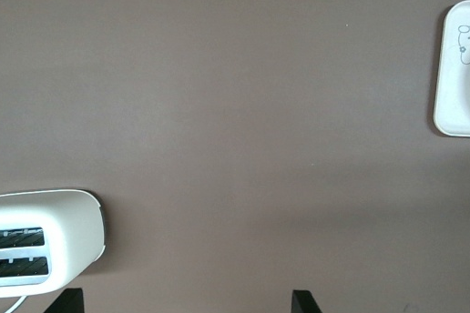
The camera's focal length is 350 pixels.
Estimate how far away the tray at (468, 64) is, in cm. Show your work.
Real size ≈ 22.2 cm
Edge pixels: (465, 1), (465, 136)
Size in pixels = 136 - 1 = 135 px
Distance = focal length * real size / size in pixels = 350 * 22.2 / 135 = 57.6 cm
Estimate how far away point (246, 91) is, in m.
0.607
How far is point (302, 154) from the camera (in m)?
0.615
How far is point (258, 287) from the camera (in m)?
0.638
